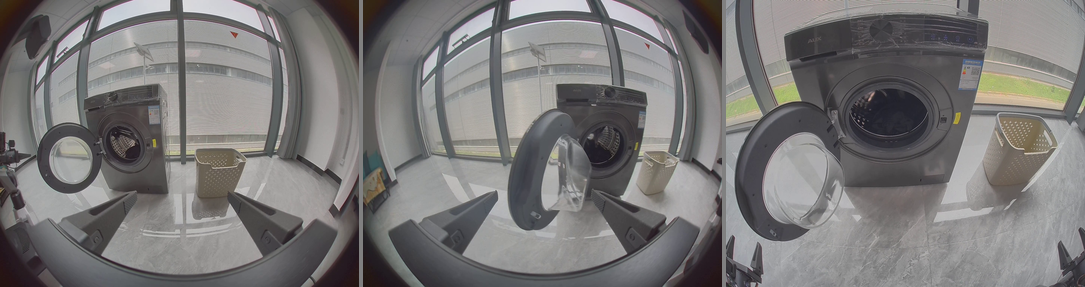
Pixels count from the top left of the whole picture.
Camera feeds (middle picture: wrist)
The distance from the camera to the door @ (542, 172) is 22.8cm.
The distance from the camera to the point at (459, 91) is 119.3cm.
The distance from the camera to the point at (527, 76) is 103.0cm.
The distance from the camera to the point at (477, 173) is 114.2cm.
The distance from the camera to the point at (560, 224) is 52.3cm.
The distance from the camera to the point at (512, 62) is 99.0cm.
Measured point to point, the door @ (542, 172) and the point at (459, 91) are 191.0cm apart.
